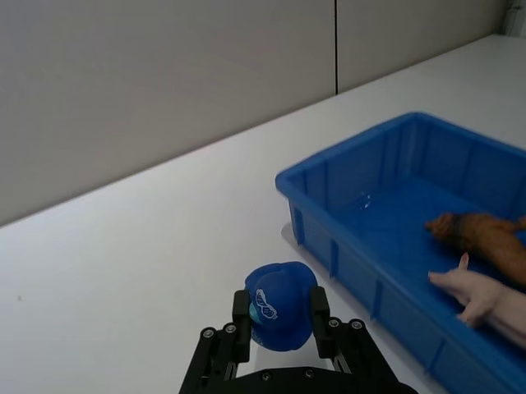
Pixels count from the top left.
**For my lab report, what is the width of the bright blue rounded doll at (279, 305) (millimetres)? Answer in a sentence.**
Width-wise, the bright blue rounded doll at (279, 305) comes in at 32 mm.

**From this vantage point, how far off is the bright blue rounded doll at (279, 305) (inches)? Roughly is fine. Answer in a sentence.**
The camera sees the bright blue rounded doll at (279, 305) at a depth of 6 in.

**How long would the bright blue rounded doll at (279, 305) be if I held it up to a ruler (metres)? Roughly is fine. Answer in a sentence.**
At its longest, the bright blue rounded doll at (279, 305) measures roughly 0.05 m.

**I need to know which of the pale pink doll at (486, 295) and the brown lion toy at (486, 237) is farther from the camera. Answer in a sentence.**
Of the pair the pale pink doll at (486, 295) and the brown lion toy at (486, 237), the one farther out is the brown lion toy.

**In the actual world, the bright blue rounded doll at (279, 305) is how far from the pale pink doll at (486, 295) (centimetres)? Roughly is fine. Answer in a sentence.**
The segment joining the bright blue rounded doll at (279, 305) and the pale pink doll at (486, 295) has a length of 14 cm.

